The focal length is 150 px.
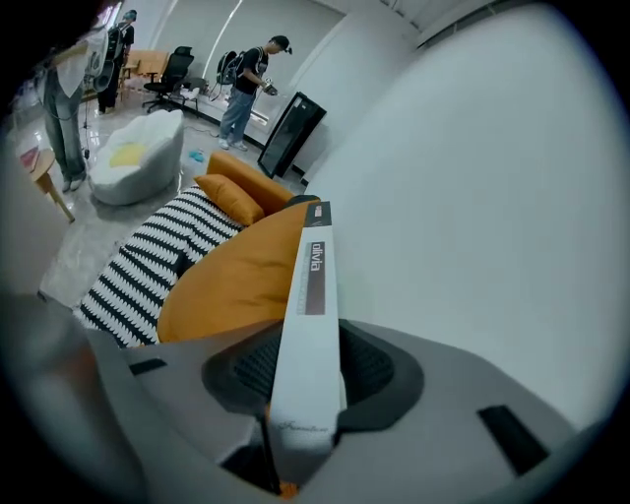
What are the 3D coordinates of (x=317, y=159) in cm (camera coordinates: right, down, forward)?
(0.7, -131.1, 196.1)

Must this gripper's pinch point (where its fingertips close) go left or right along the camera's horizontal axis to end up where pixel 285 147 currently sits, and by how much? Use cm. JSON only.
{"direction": "left", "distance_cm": 36.0}

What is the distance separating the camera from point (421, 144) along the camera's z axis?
1.152 ft

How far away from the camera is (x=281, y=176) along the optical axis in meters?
2.032

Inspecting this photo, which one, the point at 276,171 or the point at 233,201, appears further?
the point at 276,171

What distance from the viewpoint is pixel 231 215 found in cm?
67.3

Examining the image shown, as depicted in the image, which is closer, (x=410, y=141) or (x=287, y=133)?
(x=410, y=141)

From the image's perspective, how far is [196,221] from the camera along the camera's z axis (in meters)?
0.546

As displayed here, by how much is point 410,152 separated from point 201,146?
7.840ft

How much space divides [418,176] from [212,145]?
249.8 cm

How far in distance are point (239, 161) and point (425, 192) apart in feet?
2.951

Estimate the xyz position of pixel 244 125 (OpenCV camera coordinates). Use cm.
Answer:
(-103.7, -179.3, 163.7)

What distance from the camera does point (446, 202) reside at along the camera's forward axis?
0.242 metres

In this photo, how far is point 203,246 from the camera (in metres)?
0.523

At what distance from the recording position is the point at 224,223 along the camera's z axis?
644 millimetres

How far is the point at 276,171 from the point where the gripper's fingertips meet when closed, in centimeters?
209.1

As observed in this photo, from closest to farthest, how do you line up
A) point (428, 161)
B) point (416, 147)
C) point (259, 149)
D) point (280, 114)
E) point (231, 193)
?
point (428, 161), point (416, 147), point (231, 193), point (280, 114), point (259, 149)

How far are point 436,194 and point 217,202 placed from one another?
2.800 feet

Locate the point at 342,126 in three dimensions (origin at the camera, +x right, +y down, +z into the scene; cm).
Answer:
(33.5, -165.8, 163.8)

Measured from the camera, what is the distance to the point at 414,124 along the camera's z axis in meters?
0.404

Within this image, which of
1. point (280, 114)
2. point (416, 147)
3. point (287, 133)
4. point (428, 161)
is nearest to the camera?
point (428, 161)

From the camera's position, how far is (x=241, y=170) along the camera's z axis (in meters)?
0.702

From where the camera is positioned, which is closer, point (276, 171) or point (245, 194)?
point (245, 194)

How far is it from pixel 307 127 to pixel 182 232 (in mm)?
1624

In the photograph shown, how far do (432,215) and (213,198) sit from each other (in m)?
0.858

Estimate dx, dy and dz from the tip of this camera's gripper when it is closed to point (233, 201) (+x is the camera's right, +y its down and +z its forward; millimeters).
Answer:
(-396, -291, 541)
